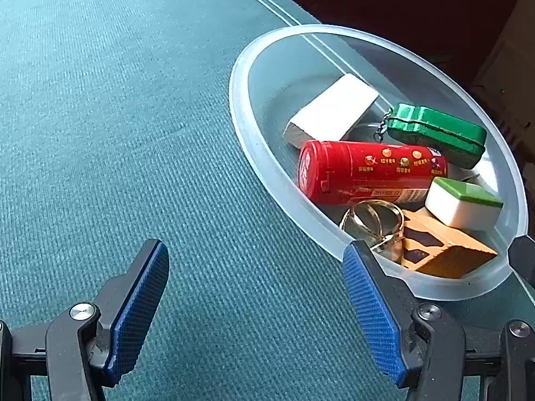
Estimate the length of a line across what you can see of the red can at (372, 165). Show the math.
Real size: about 2.9 cm
Edges: (371, 198), (373, 143)
Size in pixels = sqrt((373 - 371)^2 + (198 - 143)^2) = 55 px
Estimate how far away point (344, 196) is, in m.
0.17
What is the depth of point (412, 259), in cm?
14.1
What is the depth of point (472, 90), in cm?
168.1
